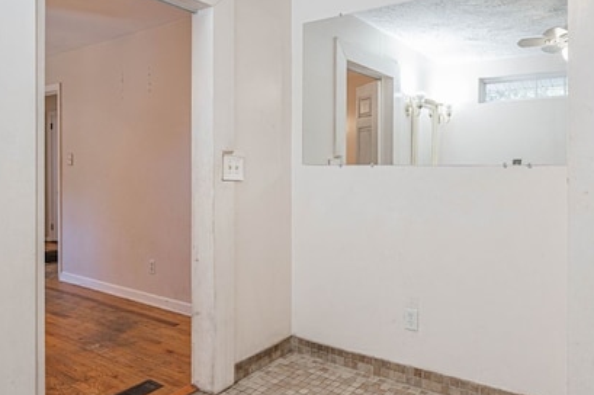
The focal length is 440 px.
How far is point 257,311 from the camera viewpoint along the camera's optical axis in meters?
2.52

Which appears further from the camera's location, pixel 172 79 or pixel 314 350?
pixel 172 79

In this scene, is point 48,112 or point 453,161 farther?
point 48,112

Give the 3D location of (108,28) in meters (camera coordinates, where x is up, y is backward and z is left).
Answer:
(1.37, -3.73, 1.50)

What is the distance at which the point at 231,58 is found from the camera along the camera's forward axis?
88.7 inches

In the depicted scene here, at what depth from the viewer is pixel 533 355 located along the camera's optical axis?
1862 millimetres

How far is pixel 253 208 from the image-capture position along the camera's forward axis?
245cm

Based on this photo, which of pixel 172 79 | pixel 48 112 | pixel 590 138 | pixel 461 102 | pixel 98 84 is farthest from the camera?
pixel 48 112

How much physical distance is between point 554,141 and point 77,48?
4.21m

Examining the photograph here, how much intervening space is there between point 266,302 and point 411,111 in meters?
1.34

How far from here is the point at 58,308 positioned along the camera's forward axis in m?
3.82

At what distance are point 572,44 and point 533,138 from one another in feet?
2.15

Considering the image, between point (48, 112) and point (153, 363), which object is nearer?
point (153, 363)

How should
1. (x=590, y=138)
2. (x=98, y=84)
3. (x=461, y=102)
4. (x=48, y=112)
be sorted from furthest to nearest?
(x=48, y=112) → (x=98, y=84) → (x=461, y=102) → (x=590, y=138)

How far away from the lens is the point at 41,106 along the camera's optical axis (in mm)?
1712

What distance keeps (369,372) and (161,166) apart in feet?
7.57

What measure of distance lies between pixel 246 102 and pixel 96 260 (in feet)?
8.93

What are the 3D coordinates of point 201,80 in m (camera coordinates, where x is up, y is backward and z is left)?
(0.58, -2.23, 0.46)

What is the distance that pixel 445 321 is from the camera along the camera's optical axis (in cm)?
213

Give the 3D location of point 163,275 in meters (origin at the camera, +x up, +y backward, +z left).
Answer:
(-0.61, -3.75, 1.05)

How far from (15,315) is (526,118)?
2090mm

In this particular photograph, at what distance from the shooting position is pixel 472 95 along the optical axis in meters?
2.00

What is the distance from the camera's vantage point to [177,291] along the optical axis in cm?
365
